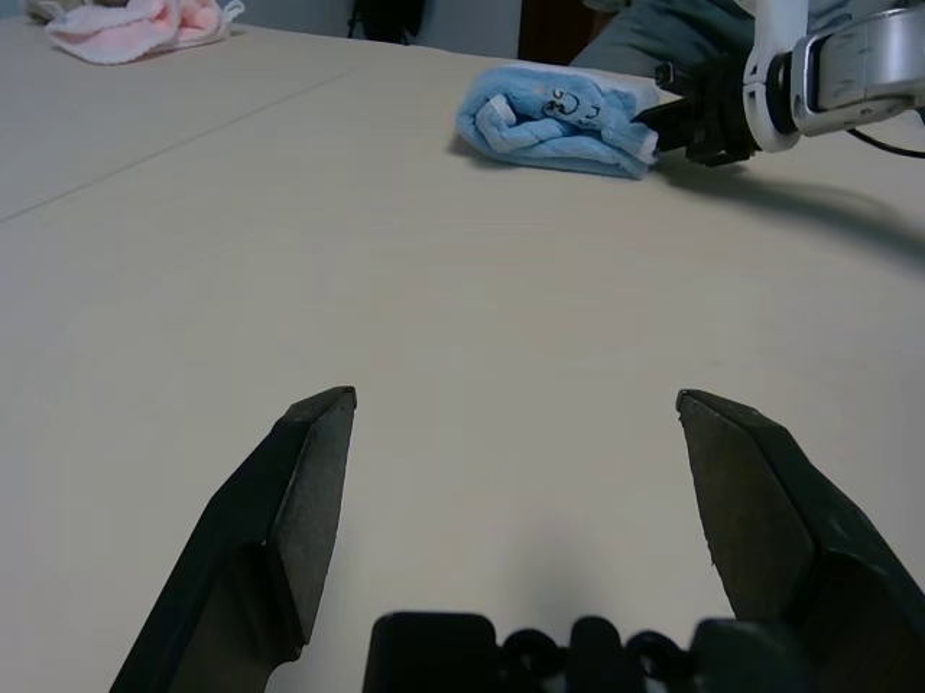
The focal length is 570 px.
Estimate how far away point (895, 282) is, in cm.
33.9
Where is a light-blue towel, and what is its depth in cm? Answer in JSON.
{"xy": [544, 116], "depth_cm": 43.1}
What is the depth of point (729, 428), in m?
0.104
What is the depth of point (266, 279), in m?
0.319
